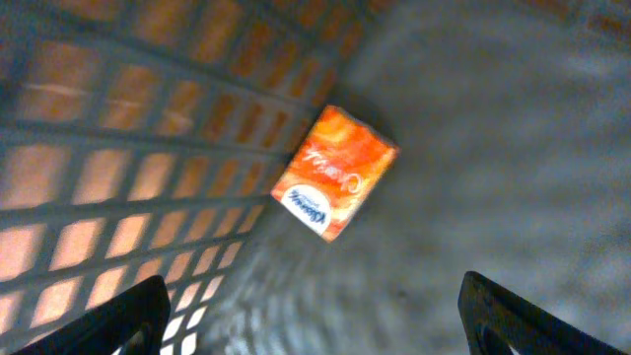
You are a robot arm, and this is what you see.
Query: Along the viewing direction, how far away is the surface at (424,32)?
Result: Roughly 20.3 cm
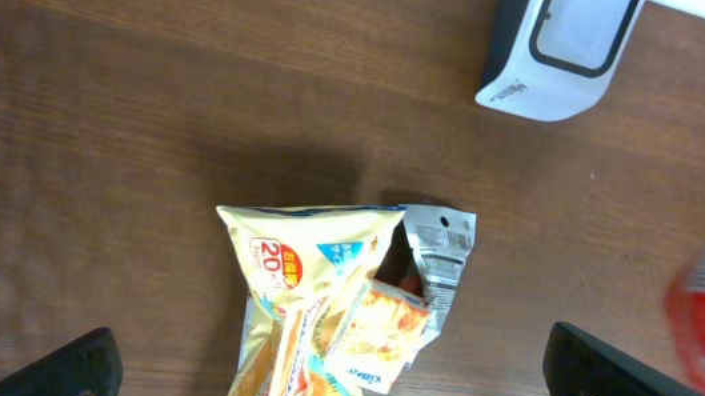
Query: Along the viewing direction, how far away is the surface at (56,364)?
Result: Roughly 7.3 cm
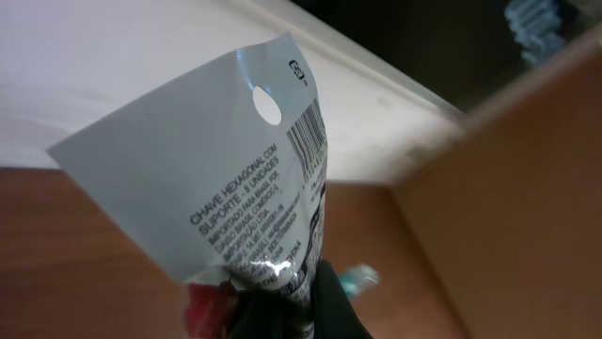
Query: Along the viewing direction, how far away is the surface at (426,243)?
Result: Roughly 112.6 cm
